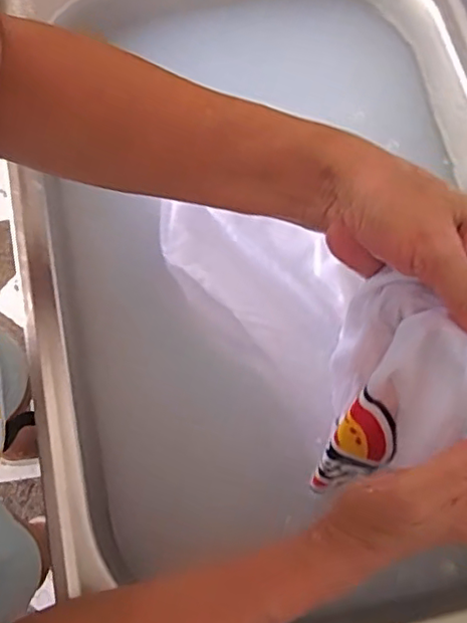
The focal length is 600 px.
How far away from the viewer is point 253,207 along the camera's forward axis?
13.76 inches

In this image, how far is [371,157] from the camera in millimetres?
314

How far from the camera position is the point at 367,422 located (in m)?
0.358

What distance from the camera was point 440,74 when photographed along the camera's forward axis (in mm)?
585

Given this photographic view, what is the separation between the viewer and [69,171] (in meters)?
0.358

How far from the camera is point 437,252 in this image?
11.49 inches

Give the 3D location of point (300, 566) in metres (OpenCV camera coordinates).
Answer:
(0.034, 0.136, 0.306)

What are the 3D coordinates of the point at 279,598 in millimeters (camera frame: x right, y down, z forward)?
(23, 150, 298)

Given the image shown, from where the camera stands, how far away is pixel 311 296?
1.647 feet

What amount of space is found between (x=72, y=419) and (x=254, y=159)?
217 mm

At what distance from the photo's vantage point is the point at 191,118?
1.075ft

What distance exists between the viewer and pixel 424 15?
0.567m

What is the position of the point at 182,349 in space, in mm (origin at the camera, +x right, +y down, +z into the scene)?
(-44, 35, 490)
